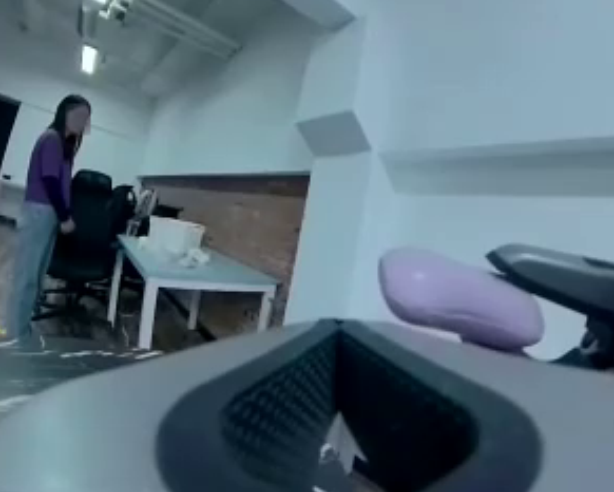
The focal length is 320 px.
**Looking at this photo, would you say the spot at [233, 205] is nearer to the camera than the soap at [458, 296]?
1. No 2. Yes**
1

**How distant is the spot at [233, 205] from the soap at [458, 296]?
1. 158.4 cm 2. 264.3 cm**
2

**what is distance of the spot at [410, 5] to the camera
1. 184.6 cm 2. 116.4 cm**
2

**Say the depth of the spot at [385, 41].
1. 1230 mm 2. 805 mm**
1

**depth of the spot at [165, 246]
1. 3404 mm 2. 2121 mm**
2

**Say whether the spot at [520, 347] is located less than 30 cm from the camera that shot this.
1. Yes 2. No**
1

